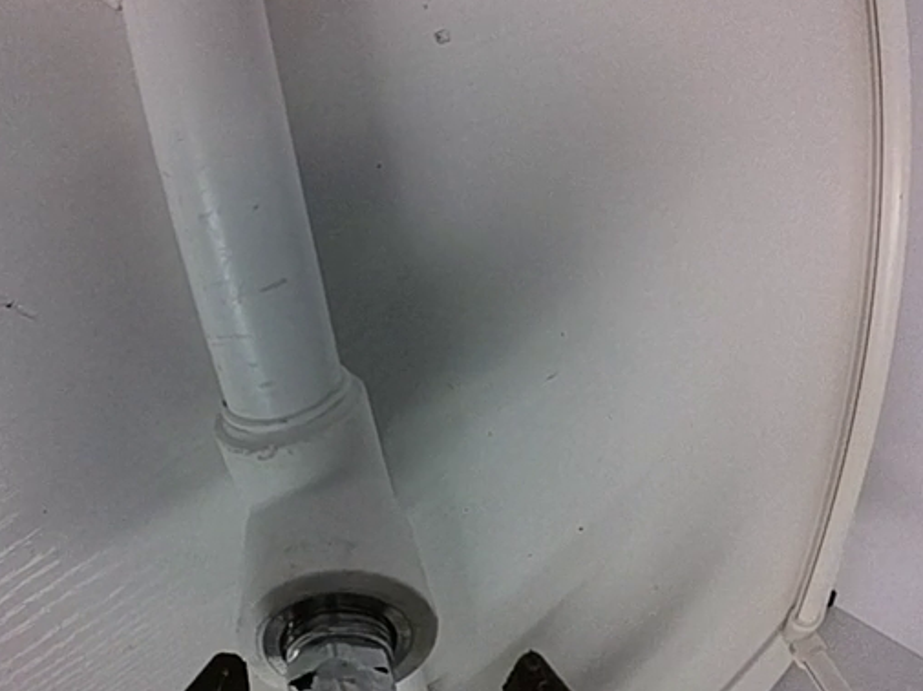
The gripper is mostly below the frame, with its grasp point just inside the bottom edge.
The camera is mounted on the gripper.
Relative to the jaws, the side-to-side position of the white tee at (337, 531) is 0.4 in to the left.
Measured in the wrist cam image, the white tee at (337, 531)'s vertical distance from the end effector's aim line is 0.3 in up.
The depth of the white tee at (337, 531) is 4.5 in.
